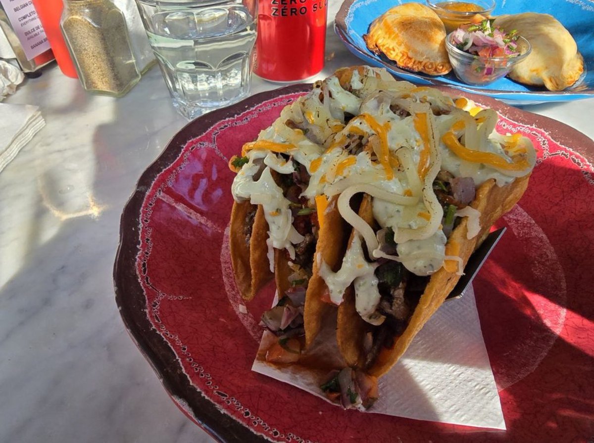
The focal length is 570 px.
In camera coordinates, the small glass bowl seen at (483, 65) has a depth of 0.50 metres.
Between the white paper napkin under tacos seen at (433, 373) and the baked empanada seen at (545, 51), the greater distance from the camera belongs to the baked empanada.
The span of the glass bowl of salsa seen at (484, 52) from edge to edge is 0.08 metres.
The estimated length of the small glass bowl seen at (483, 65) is 0.07 metres.
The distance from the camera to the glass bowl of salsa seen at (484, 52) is 0.50 metres.
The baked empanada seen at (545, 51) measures 0.08 metres across.
